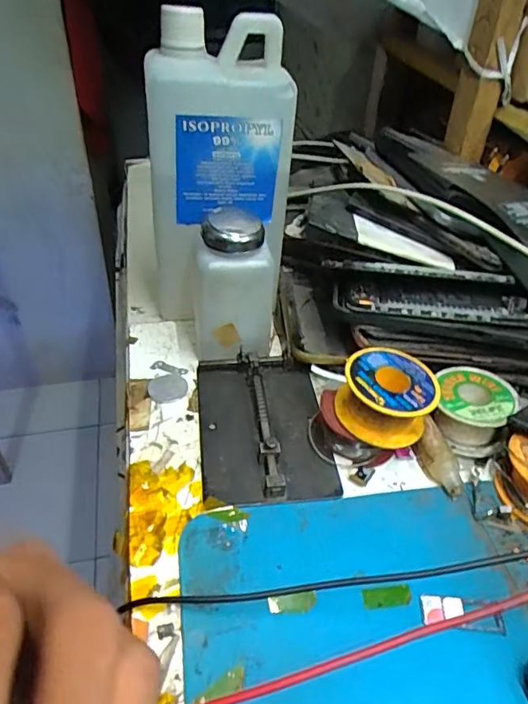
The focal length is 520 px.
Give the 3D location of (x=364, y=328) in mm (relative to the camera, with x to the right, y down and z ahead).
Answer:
(69, -16, 358)

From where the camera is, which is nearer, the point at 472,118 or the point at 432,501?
the point at 432,501

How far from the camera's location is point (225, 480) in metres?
0.30

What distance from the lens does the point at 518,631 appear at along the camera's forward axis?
24.6 cm

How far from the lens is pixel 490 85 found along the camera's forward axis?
40.7 cm

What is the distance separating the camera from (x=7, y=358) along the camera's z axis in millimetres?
1687

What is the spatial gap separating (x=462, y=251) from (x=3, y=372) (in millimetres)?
1690

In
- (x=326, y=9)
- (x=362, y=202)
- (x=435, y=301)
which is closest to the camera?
(x=435, y=301)

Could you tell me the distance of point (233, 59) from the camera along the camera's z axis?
327 mm

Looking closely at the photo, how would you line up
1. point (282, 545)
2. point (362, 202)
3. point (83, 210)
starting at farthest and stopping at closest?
point (83, 210) → point (362, 202) → point (282, 545)

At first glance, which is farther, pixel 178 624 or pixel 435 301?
pixel 435 301

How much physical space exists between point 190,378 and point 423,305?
0.17m

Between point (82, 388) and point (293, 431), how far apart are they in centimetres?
157.2

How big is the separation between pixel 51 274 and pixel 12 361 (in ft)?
1.21

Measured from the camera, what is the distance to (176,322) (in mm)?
420

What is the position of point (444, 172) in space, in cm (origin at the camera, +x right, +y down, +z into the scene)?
(13.1, -13.1, 37.6)

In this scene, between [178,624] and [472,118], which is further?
[472,118]

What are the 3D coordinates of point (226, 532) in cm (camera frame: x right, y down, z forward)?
(-1.9, 9.5, 27.5)

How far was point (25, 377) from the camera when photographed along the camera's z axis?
5.762 ft

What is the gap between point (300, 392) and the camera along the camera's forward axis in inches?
14.19

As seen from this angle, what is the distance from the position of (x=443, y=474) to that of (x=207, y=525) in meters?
0.14

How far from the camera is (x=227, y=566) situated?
26.4 cm

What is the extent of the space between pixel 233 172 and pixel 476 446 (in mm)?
238
